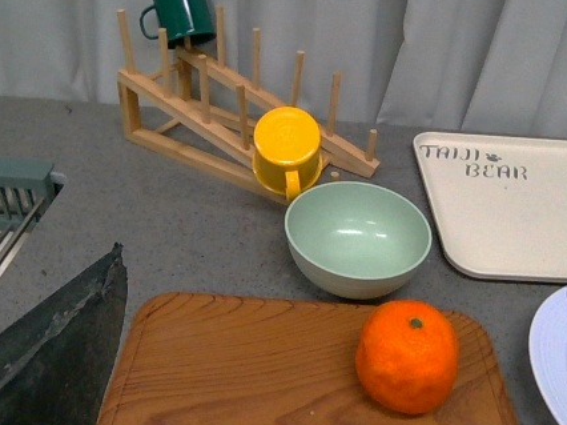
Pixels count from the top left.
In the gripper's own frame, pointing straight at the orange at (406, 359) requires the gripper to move down.
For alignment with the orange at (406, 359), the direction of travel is right.
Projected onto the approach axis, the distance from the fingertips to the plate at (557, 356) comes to 210 mm.
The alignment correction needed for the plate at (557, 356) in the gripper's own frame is 198 mm to the right and 267 mm down.
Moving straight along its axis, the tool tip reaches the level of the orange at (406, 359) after 165 mm.
